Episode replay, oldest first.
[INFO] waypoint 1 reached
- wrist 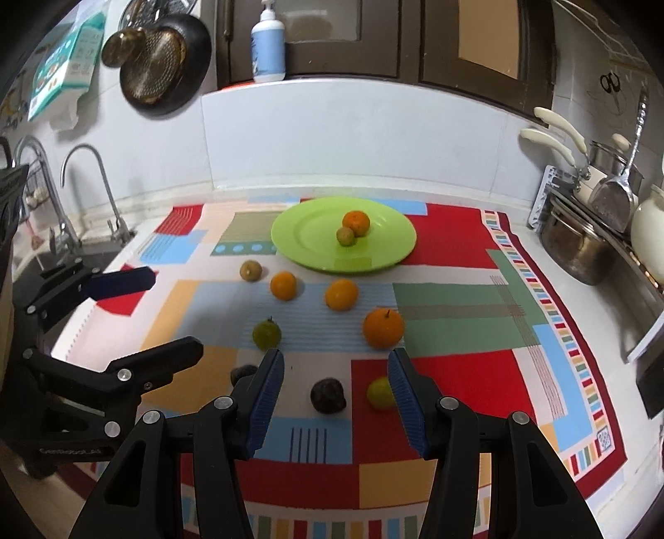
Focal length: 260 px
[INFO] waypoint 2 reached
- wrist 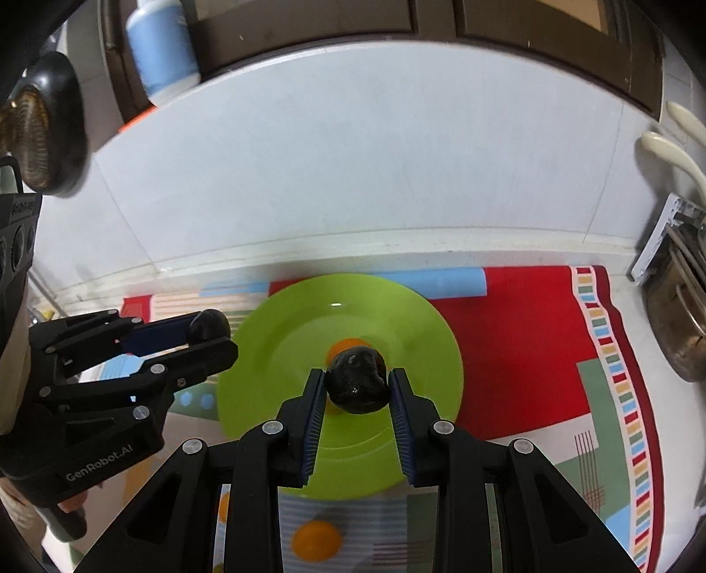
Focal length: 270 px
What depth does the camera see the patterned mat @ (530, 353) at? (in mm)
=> 225 mm.
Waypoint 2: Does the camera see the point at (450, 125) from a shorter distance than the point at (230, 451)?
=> No.
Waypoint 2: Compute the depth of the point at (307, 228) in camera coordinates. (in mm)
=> 273 mm.
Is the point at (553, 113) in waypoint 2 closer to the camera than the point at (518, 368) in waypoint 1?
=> Yes.
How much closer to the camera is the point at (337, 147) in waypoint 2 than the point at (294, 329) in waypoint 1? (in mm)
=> 56 mm.
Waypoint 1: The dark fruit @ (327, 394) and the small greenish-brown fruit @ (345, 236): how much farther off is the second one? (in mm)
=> 167 mm.
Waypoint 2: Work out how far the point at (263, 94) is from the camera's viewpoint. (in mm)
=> 162 mm.
